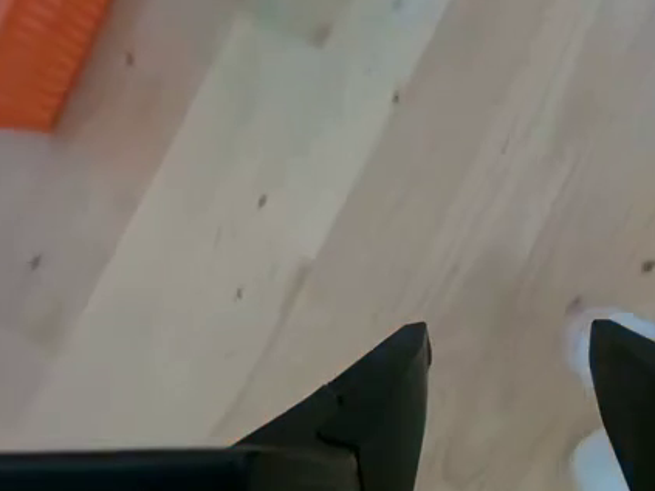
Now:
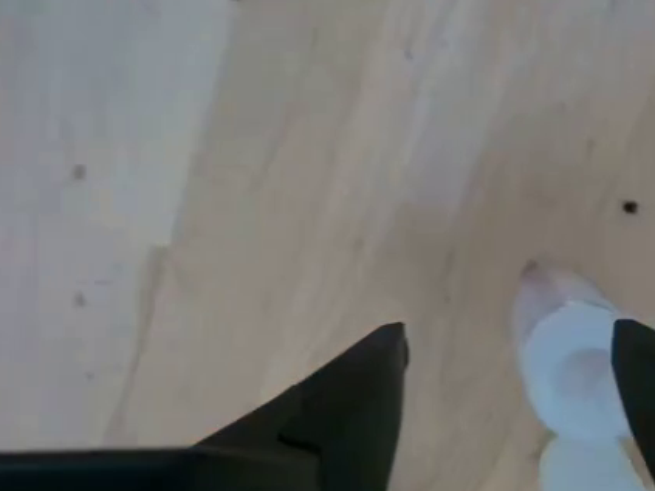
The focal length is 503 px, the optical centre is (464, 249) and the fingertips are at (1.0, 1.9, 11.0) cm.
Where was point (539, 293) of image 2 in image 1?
[579, 327]
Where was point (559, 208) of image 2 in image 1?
[599, 263]
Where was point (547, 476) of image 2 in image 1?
[578, 465]
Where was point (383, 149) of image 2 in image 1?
[477, 211]
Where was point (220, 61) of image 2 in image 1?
[376, 139]
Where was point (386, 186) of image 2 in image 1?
[475, 237]
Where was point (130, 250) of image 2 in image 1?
[285, 260]
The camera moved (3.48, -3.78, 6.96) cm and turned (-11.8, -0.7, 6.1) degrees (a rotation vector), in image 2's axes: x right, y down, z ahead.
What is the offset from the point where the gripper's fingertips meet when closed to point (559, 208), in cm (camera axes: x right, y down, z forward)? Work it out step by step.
Match in image 1: (599, 263)
Lens distortion: small
With the camera's turn undone = (599, 263) rotated by (11.8, 0.7, -6.1) degrees = (603, 143)
Parallax in y = 143 - 208 = -65 px
Pixels from centre = 143 - 249 = -106 px
Depth = (focal length · move down - pixels from centre · move ahead) / parallax = (503 · (-3.78) - (-106) · 6.96) / (-65) = (-1901.34 - (-737.76)) / (-65) = -1163.58 / (-65) = 17.9 cm
Right of the camera = (x - centre x) · depth / focal length = (559 - 464) · 17.9 / 503 = 3.4 cm
Down from the camera = (y - centre y) · depth / focal length = (208 - 249) · 17.9 / 503 = -1.5 cm
From the fingertips = (right, down, depth) - fingertips = (3.4, -1.5, 17.9) - (1.0, 1.9, 11.0) = (2.4, -3.4, 6.9) cm
Between the fingers? no
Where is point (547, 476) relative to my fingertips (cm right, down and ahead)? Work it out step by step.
Match in image 1: (578, 465)
Lens distortion: small
With the camera's turn undone = (578, 465) rotated by (11.8, 0.7, -6.1) degrees = (593, 339)
Parallax in y = 339 - 476 = -137 px
Pixels from centre = 339 - 249 = 90 px
Depth = (focal length · move down - pixels from centre · move ahead) / parallax = (503 · (-3.78) - 90 · 6.96) / (-137) = (-1901.34 - 626.4) / (-137) = -2527.74 / (-137) = 18.5 cm
Right of the camera = (x - centre x) · depth / focal length = (547 - 464) · 18.5 / 503 = 3.1 cm
Down from the camera = (y - centre y) · depth / focal length = (476 - 249) · 18.5 / 503 = 8.3 cm
From the fingertips = (right, down, depth) - fingertips = (3.1, 8.3, 18.5) - (1.0, 1.9, 11.0) = (2.1, 6.4, 7.5) cm
Between the fingers? no
